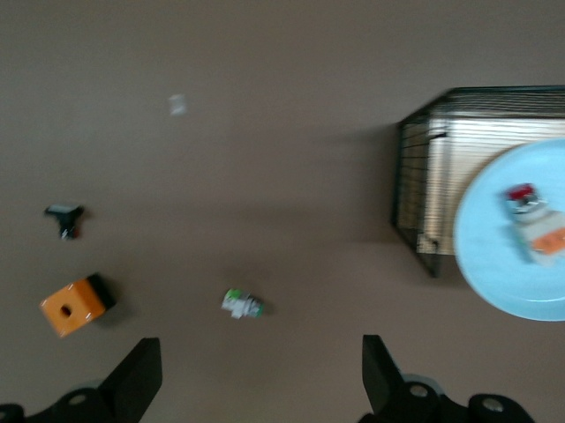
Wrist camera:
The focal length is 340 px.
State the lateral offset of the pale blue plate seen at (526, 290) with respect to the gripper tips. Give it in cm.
right: 26.6 centimetres
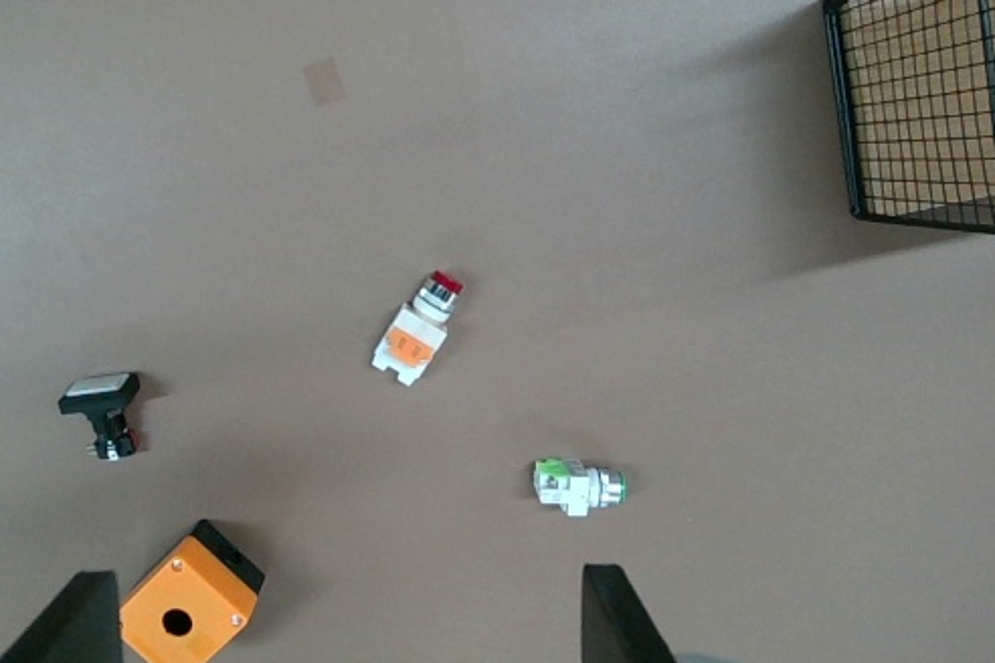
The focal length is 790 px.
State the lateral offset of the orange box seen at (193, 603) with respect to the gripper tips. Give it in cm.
left: 14.1 centimetres
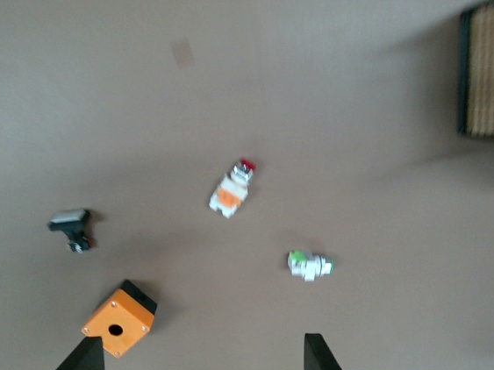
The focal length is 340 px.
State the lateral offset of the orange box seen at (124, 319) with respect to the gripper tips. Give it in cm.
left: 14.2 centimetres
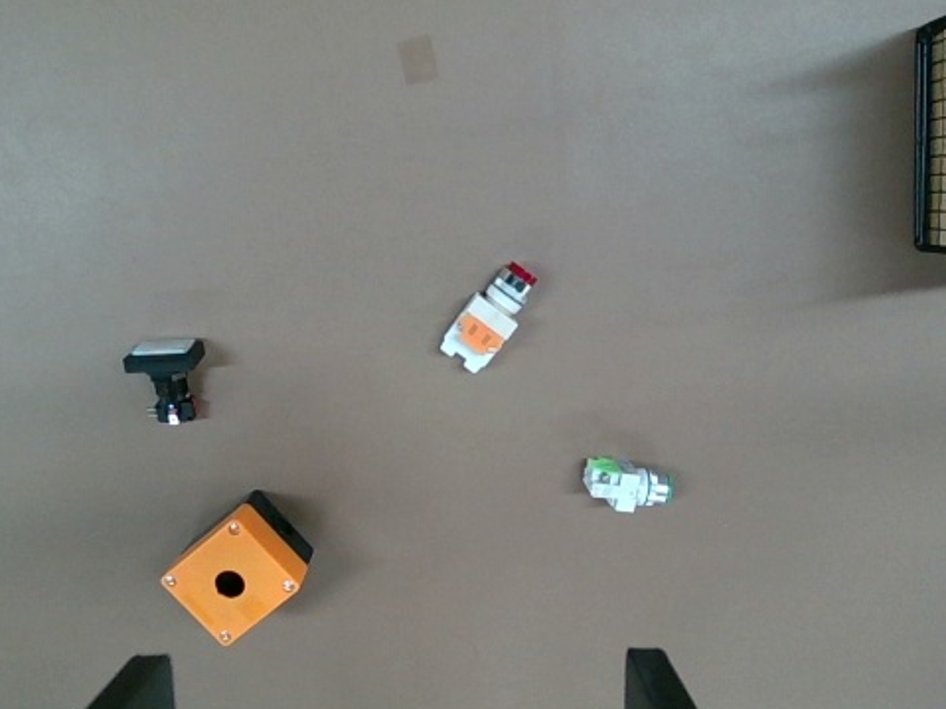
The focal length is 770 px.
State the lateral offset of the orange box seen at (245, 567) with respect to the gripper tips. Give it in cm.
left: 14.1 centimetres
